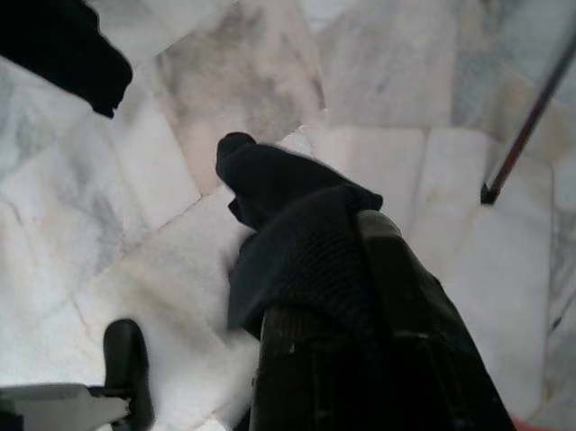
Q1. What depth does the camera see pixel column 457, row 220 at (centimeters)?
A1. 66.3 centimeters

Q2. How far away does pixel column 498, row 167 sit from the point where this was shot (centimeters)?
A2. 67.0 centimeters

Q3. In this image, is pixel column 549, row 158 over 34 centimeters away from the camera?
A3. yes

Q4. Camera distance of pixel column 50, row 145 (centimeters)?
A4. 71.8 centimeters

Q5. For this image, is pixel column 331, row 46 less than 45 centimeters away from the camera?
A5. no

